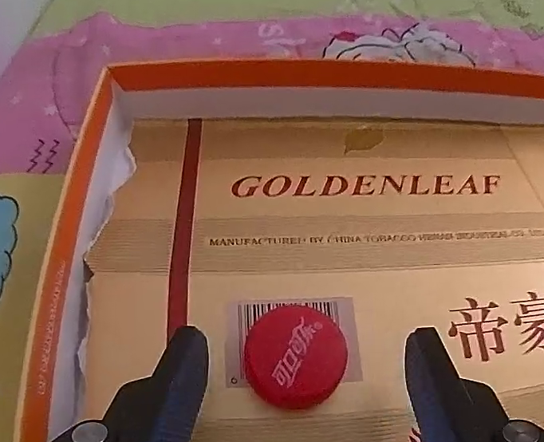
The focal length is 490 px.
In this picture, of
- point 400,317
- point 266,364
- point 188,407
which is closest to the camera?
point 188,407

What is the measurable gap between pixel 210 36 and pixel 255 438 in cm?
22.0

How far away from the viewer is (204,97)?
0.687ft

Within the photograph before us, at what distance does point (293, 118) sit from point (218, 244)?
0.076m

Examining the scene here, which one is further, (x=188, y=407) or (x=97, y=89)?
(x=97, y=89)

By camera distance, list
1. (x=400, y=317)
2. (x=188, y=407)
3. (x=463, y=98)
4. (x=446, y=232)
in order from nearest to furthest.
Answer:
1. (x=188, y=407)
2. (x=400, y=317)
3. (x=446, y=232)
4. (x=463, y=98)

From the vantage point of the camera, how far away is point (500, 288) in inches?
6.40

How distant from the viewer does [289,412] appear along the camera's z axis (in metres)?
0.138

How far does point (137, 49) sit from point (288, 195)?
0.139 meters

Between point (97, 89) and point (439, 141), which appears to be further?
point (439, 141)

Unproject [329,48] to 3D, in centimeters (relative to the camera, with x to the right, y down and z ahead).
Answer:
(3.1, -9.6, 26.0)

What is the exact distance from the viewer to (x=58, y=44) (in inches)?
10.51

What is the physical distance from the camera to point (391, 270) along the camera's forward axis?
0.167m

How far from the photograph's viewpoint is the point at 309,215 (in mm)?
185

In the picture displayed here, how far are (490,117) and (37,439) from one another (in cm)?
22.9

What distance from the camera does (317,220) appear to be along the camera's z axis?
0.184m

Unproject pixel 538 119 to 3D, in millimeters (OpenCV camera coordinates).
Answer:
(135, -52, 221)

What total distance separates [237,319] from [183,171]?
73 mm

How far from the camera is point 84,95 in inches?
9.17

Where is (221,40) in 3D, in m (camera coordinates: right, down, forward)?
(-0.030, -0.103, 0.267)

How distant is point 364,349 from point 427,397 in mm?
51

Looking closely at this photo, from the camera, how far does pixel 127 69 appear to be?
0.196 metres
